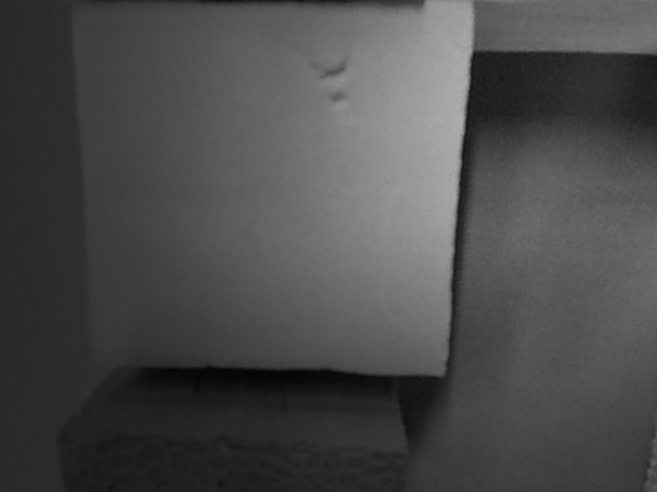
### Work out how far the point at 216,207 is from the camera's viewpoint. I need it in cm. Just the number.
10.9

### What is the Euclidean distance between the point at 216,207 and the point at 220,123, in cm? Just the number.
1.3

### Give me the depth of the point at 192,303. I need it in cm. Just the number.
11.1

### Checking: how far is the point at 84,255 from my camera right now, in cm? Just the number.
17.3

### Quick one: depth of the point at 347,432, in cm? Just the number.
11.5

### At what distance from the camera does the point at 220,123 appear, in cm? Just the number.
10.8

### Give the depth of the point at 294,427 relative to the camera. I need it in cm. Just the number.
11.7

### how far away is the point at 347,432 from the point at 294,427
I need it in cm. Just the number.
0.9

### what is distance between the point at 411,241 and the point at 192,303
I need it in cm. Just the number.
3.7

